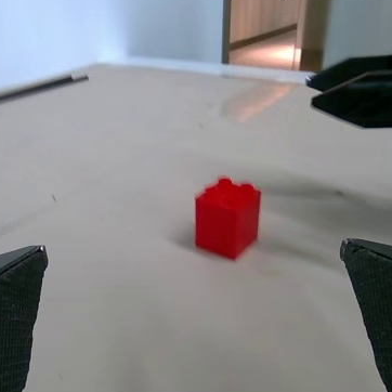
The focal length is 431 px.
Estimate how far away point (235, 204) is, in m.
0.246
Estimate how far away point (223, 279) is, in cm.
24.2
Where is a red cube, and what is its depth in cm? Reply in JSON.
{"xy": [228, 217], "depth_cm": 24.6}
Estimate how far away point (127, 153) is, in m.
0.423
